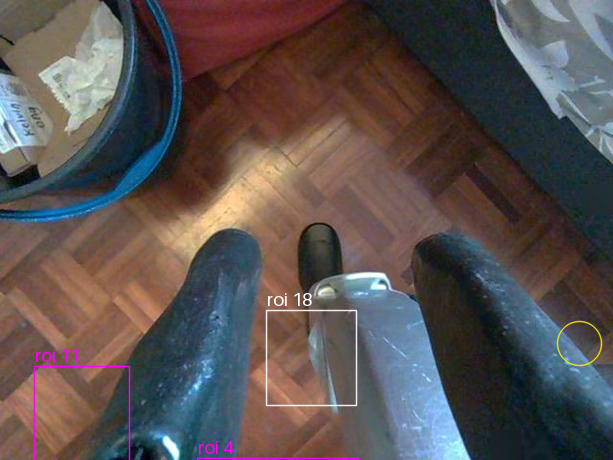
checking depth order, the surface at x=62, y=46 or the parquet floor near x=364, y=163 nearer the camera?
The surface at x=62, y=46.
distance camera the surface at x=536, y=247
About 65.9 cm.
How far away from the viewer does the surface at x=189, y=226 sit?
About 63.8 cm.
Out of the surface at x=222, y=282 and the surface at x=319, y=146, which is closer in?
The surface at x=222, y=282.
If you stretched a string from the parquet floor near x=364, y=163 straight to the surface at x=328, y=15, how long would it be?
About 25.3 cm.
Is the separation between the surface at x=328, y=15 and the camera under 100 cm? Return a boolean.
True
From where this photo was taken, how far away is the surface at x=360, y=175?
About 65.1 cm.
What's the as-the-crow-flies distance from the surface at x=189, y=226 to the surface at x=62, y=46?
About 29.7 cm.
